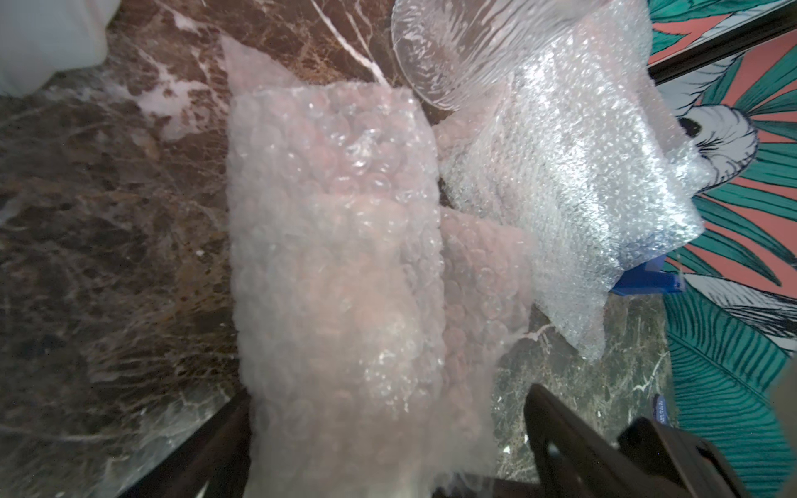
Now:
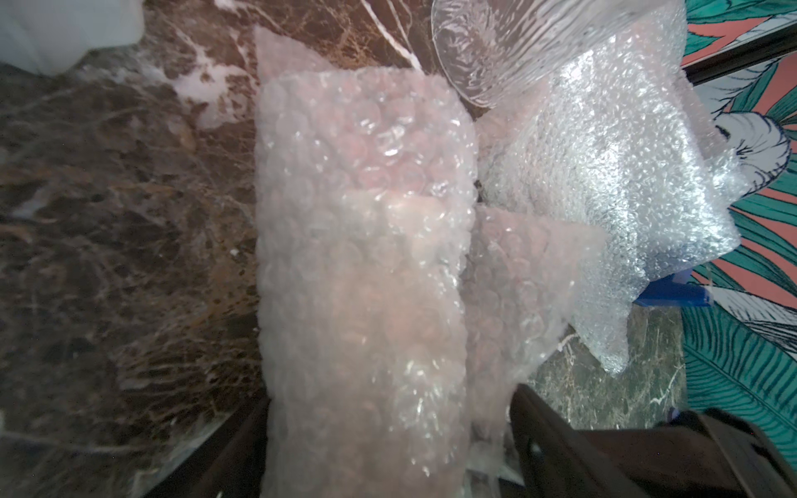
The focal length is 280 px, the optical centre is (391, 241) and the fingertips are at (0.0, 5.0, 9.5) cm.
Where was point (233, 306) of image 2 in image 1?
[200, 303]
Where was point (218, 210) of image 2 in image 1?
[183, 215]
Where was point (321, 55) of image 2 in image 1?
[285, 67]
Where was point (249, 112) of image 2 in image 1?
[211, 123]
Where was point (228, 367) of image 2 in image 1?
[197, 360]
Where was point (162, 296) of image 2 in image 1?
[130, 295]
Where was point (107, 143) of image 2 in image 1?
[74, 156]
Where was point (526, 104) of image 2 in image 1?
[487, 106]
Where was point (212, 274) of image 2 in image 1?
[178, 274]
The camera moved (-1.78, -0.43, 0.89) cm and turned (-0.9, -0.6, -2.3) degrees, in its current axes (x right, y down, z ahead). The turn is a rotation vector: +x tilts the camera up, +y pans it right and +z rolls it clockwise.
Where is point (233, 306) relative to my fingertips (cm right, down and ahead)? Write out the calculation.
Same point in image 1: (200, 303)
Lens distortion: small
With the camera's turn undone = (200, 303) rotated by (0.9, 0.6, 2.3) degrees = (203, 290)
Parallax in x = 203 − 233 = -30 px
Pixels from centre = 203 − 391 = -188 px
Depth = (focal length × move right − pixels from centre × move ahead) / parallax = (280 × (-1.78) − (-188) × 0.89) / (-30) = (-498.4 − (-167.32)) / (-30) = -331.08 / (-30) = 11.0 cm
Right of the camera ≈ -6.2 cm
Down from the camera ≈ 2.4 cm
Offset = (right, down, depth) − fingertips = (-6.2, 2.4, 11.0) − (0.0, 5.0, 9.5) = (-6.2, -2.6, 1.5) cm
Is that point where the fingertips would close? no
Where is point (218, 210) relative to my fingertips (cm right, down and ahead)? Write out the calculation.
Same point in image 1: (183, 215)
Lens distortion: small
With the camera's turn undone = (183, 215) rotated by (0.9, 0.6, 2.3) degrees = (188, 203)
Parallax in x = 188 − 218 = -30 px
Pixels from centre = 188 − 391 = -203 px
Depth = (focal length × move right − pixels from centre × move ahead) / parallax = (280 × (-1.78) − (-203) × 0.89) / (-30) = (-498.4 − (-180.67)) / (-30) = -317.73 / (-30) = 10.6 cm
Right of the camera = (x − centre x) × depth / focal length = (218 − 391) × 10.6 / 280 = -6.5 cm
Down from the camera = (y − centre y) × depth / focal length = (210 − 241) × 10.6 / 280 = -1.2 cm
Offset = (right, down, depth) − fingertips = (-6.5, -1.2, 10.6) − (0.0, 5.0, 9.5) = (-6.5, -6.2, 1.1) cm
Is that point where the fingertips would close? no
